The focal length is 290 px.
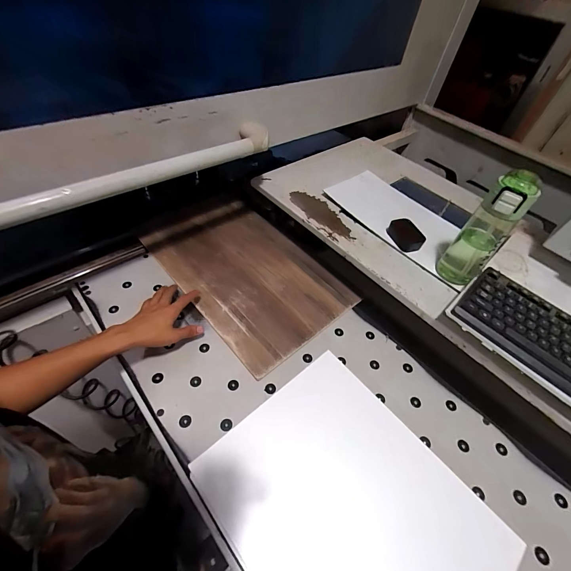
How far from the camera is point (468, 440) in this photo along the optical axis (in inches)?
20.82

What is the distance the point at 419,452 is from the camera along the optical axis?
47.4 cm

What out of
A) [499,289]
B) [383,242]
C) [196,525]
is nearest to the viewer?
[499,289]

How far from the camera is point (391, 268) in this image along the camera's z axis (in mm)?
637

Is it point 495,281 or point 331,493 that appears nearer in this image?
point 331,493

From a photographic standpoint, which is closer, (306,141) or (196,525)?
(306,141)

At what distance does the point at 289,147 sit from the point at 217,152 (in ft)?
1.640

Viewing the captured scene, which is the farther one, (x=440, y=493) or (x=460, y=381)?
(x=460, y=381)

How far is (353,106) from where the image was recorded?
844mm

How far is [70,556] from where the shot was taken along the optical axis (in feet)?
0.777

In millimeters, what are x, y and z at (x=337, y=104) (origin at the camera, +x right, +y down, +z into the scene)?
(145, -502, 815)

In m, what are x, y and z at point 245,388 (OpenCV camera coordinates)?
(-0.076, 0.196, 0.557)

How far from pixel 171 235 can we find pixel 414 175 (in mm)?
724

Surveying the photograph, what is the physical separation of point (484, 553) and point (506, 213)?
483 millimetres

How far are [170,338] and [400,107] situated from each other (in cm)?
101.3

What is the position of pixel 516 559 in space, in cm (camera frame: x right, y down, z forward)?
(30.2, 35.8, 38.3)

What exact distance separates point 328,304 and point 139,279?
45.1cm

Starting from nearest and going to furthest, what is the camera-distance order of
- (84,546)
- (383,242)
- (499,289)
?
(84,546) < (499,289) < (383,242)

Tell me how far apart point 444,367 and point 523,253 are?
0.473 metres

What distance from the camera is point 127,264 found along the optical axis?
28.91 inches

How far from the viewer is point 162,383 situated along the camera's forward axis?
549 millimetres

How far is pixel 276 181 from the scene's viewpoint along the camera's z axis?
0.799 meters

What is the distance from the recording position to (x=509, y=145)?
3.068ft
